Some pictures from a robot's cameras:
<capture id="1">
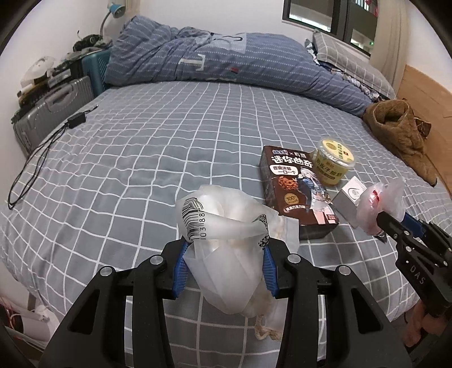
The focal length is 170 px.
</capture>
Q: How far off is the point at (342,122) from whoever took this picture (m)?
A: 0.594 m
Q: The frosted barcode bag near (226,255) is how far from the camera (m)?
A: 0.082 m
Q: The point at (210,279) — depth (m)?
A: 0.077 m
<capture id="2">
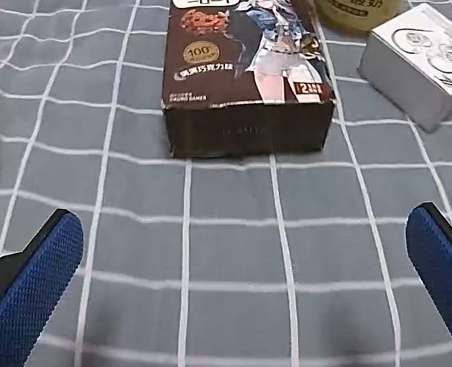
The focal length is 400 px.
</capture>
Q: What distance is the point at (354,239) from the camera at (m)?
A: 0.201 m
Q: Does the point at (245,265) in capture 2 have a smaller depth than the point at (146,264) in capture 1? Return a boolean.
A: false
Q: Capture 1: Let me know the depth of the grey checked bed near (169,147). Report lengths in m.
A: 0.332 m
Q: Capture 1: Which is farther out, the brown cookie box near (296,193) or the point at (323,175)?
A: the point at (323,175)
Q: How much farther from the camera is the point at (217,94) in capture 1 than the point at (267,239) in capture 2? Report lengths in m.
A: 0.415 m
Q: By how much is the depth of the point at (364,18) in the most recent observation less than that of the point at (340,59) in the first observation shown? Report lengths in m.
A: 0.332 m
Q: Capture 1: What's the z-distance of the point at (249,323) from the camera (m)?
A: 0.142 m
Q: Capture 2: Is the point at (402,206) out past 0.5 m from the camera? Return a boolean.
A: false
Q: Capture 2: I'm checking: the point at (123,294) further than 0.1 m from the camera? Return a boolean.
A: true
